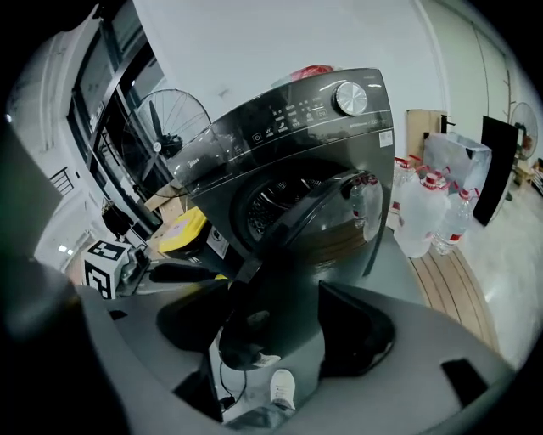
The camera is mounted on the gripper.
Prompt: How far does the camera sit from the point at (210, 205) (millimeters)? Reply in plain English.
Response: Around 381 mm.

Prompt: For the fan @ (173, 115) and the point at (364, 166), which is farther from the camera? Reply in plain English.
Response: The fan @ (173, 115) lies farther out.

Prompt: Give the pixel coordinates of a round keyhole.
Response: I can't see the round keyhole here.

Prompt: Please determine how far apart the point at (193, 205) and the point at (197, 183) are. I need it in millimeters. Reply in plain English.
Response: 1050 mm or so.

